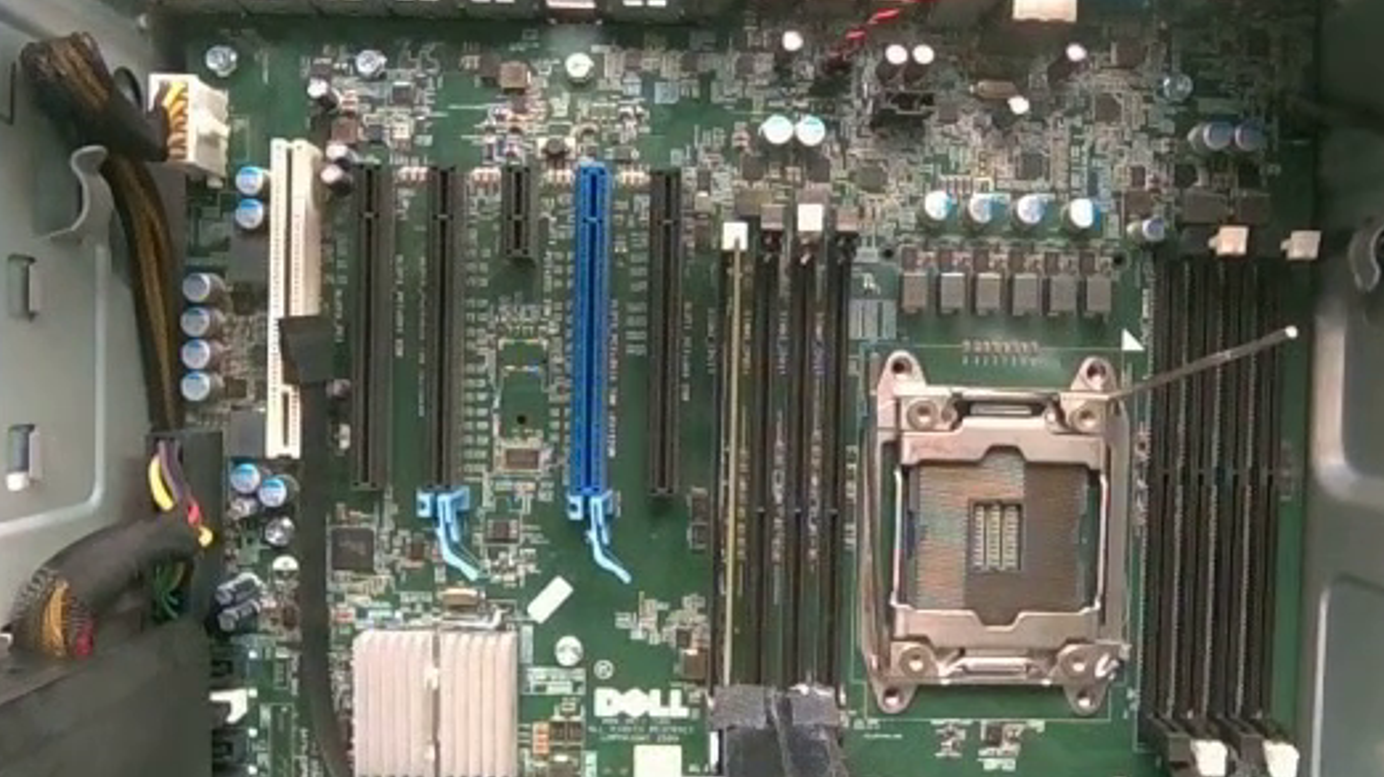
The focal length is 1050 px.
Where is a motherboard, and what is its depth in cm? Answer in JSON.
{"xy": [576, 537], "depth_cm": 29.6}
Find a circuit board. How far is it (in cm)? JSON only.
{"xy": [1088, 112], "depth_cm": 29.7}
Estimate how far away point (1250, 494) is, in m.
0.300
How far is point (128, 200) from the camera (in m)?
0.266
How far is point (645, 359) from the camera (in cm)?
29.5
